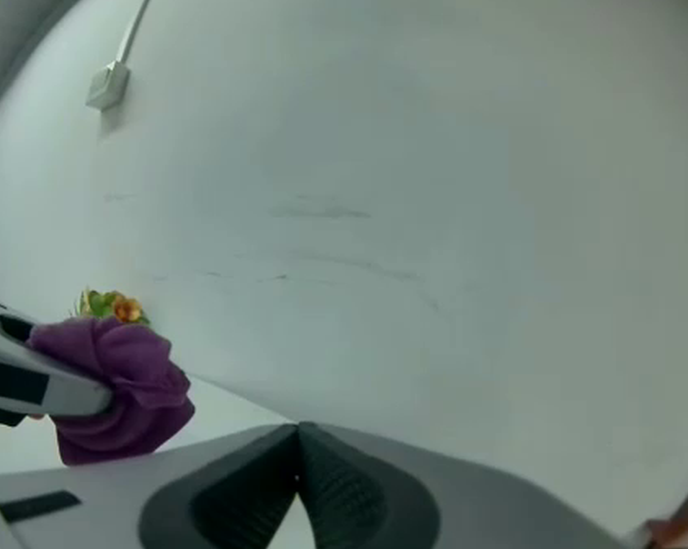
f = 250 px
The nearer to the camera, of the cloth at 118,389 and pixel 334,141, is the cloth at 118,389.
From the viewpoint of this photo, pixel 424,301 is 29.5 cm away.
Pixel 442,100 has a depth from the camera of 28.3 cm.
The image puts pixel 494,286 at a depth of 28.6 cm.
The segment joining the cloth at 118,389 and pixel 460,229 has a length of 35.0 cm.
